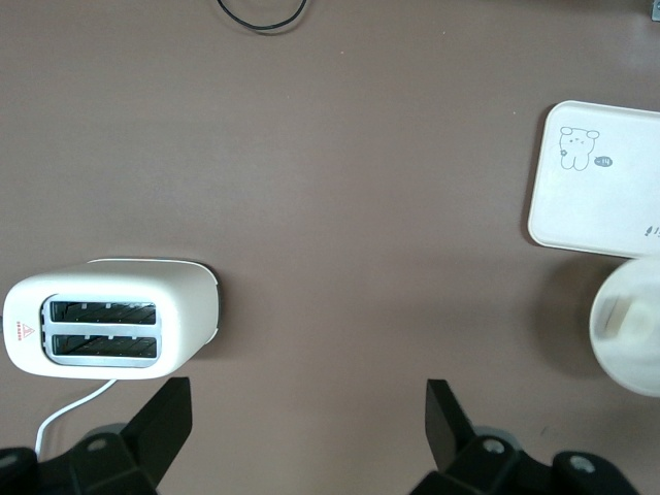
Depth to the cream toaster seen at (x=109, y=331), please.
The camera is 19.5 in from the cream toaster seen at (x=109, y=331).
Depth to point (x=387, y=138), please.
The camera is 24.1 in from point (x=387, y=138).
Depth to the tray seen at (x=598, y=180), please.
The camera is 24.1 in from the tray seen at (x=598, y=180).
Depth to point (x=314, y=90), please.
The camera is 23.8 in from point (x=314, y=90).
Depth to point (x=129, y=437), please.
The camera is 4.6 in from point (x=129, y=437).
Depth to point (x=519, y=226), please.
The camera is 24.5 in from point (x=519, y=226).
